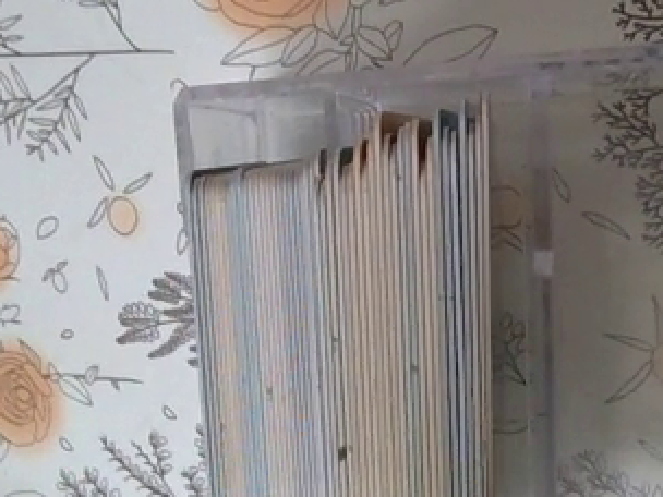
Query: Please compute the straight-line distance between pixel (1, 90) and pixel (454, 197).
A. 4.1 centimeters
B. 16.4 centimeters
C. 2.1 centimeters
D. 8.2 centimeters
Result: B
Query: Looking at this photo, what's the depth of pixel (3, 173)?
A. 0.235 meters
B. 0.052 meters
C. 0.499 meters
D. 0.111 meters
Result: A
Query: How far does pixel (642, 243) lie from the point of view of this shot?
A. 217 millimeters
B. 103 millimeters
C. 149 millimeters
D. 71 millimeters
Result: C
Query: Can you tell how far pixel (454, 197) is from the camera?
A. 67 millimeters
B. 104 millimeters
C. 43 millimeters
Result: B
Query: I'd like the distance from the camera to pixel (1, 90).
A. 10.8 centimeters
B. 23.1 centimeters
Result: B
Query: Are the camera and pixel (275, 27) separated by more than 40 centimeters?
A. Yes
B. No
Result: B
